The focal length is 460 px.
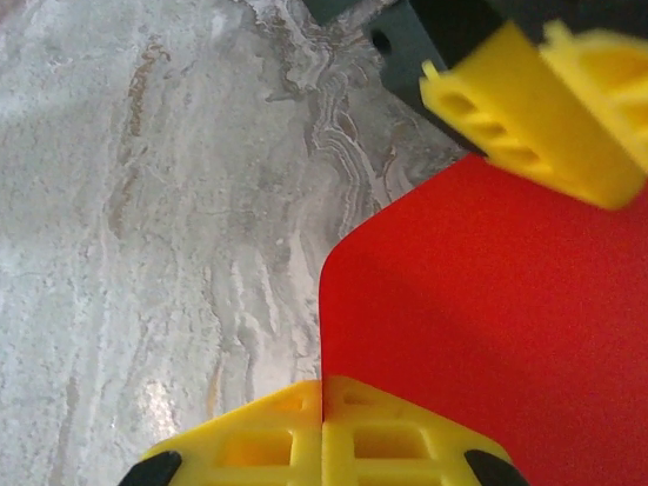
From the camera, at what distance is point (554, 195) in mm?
145

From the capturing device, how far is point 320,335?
6.13 inches

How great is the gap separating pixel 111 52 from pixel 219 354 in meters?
0.193

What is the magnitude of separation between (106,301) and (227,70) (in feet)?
0.404

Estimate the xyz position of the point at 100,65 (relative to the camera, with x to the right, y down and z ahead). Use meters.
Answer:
(-0.126, -0.100, 0.252)

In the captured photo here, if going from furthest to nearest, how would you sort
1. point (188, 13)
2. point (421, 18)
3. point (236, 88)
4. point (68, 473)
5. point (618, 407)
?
point (188, 13) → point (236, 88) → point (68, 473) → point (618, 407) → point (421, 18)

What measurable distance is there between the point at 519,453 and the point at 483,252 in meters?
0.057

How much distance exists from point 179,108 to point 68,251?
83mm

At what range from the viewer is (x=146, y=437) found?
15.6 cm

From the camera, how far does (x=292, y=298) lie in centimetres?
16.4

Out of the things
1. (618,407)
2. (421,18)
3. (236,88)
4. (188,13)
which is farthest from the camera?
(188,13)

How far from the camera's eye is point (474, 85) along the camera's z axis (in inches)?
3.77

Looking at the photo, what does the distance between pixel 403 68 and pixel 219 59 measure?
0.153 metres

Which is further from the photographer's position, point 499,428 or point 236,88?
point 236,88

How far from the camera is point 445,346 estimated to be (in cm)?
13.8

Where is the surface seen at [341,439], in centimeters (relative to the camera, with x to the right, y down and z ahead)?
(0.3, 2.9, 6.8)

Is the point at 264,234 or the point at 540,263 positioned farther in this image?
the point at 264,234

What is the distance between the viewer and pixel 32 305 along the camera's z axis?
0.191m

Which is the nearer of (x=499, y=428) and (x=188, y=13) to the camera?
(x=499, y=428)

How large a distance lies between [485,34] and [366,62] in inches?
4.59

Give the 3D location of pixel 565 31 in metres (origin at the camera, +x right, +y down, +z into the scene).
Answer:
(0.035, -0.031, 0.065)

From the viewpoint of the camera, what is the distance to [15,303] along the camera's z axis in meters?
0.194

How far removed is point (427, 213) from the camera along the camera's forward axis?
0.156 m
